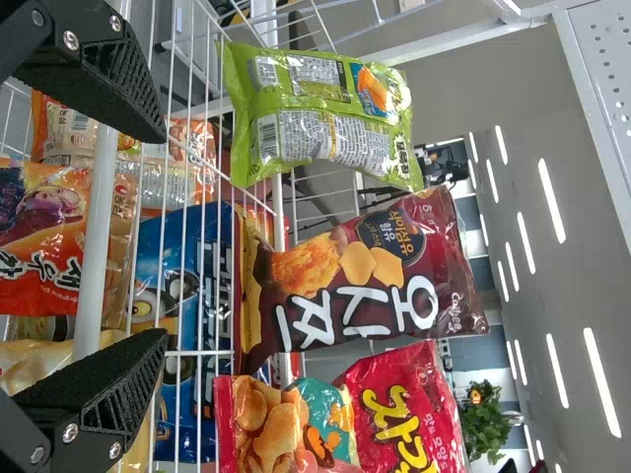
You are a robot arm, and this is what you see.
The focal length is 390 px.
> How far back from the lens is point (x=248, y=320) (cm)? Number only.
34.3
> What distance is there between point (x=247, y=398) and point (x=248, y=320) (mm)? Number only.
64
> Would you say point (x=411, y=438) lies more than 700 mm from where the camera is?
No
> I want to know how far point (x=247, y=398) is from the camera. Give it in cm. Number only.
31.3
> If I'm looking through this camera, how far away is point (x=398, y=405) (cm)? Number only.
34.3
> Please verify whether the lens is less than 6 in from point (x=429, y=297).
No
